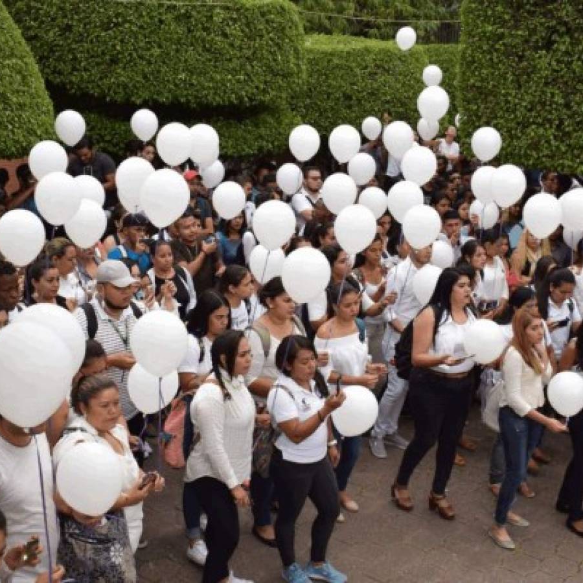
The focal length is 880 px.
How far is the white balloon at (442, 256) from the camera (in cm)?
707.0
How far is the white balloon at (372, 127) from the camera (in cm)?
1124.2
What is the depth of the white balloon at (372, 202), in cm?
771.9
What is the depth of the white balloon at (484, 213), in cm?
807.0
